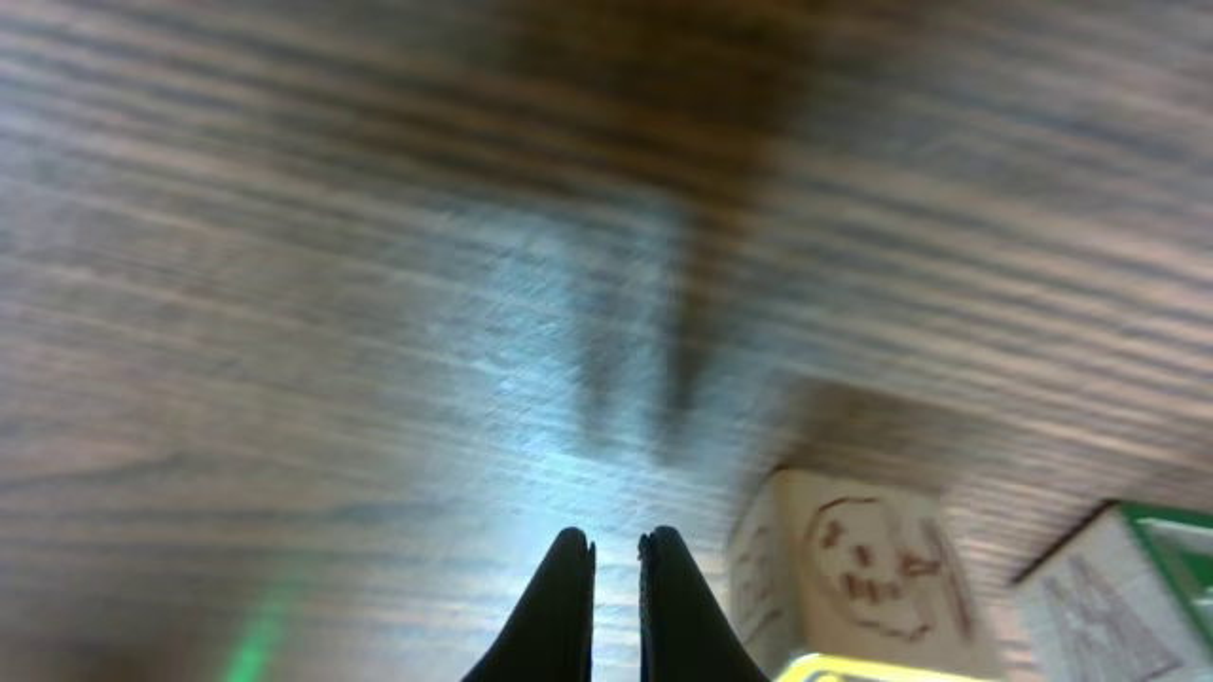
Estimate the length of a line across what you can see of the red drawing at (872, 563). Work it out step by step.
Physical size ≈ 2.7 cm
Edge pixels: (804, 536), (969, 603)
Size in pixels = √((969 − 804)² + (603 − 536)²) = 178 px
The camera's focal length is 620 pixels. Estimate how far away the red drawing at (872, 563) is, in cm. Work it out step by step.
Distance = focal length × physical size ÷ size in pixels = 620 × 2.7 ÷ 178 = 9.4 cm
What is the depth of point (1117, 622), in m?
0.095
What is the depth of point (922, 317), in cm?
8.0
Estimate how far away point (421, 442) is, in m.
0.105
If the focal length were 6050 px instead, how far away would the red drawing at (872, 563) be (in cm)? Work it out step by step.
Distance = focal length × physical size ÷ size in pixels = 6050 × 2.7 ÷ 178 = 91.8 cm
